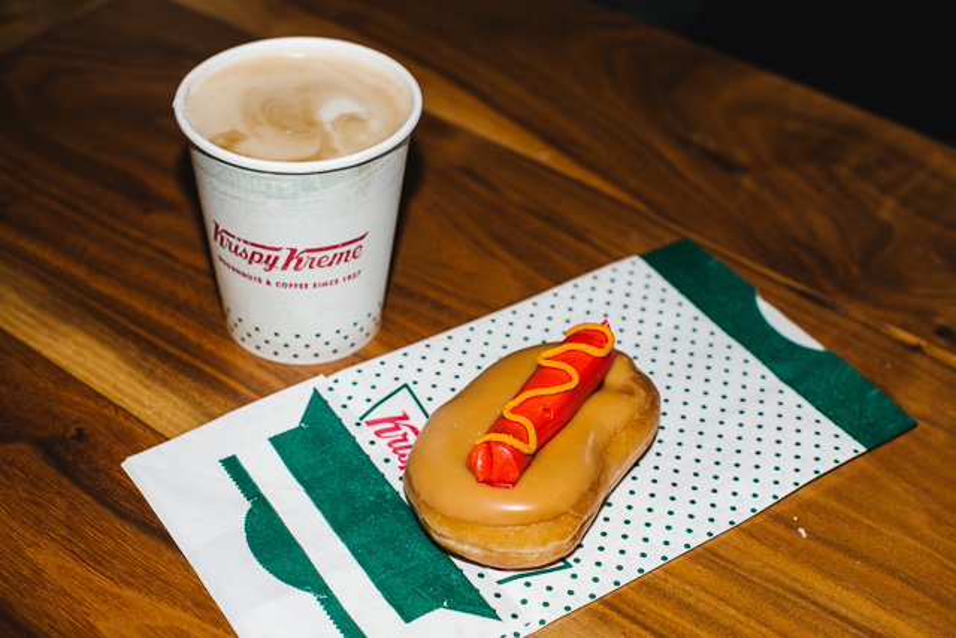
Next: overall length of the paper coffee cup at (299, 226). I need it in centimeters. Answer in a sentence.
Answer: The estimated length of the paper coffee cup at (299, 226) is 12 centimetres.
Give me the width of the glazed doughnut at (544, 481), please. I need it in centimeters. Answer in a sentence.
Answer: The glazed doughnut at (544, 481) measures 9 centimetres across.
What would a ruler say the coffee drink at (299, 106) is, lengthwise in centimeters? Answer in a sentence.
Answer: The object referred to as the coffee drink at (299, 106) is roughly 8 centimetres long.
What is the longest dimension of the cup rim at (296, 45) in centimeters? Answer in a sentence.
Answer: Measured end to end, the cup rim at (296, 45) is approximately 9 centimetres.
